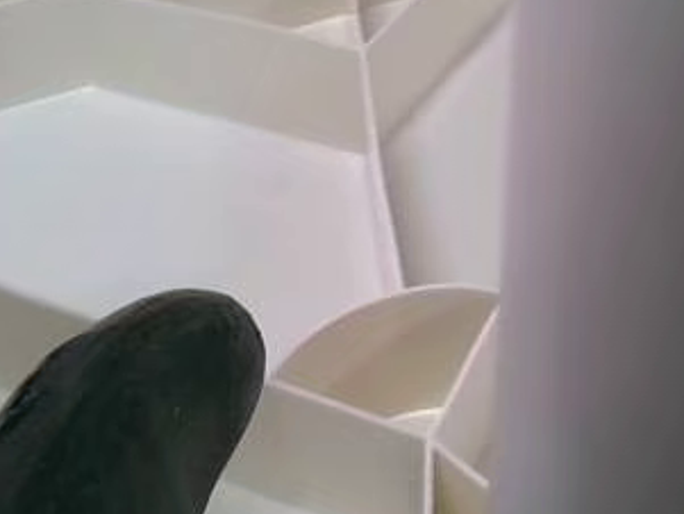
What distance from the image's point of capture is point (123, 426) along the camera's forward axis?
0.075 meters

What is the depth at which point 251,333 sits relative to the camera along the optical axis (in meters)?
0.099

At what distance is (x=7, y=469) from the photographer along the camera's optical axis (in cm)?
6.7

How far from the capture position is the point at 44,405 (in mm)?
73

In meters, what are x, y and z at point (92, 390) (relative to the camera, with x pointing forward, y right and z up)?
(0.075, -0.019, -0.010)

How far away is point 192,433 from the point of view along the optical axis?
85 millimetres

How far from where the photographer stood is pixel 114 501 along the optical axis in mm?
71

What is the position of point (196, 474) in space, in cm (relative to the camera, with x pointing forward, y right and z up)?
(8.4, -1.3, -1.9)

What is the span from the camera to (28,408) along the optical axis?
2.88 inches

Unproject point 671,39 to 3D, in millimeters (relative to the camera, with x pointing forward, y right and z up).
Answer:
(40, 15, 10)

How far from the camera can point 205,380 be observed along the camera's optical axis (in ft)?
0.293

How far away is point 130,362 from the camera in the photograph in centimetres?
8.0
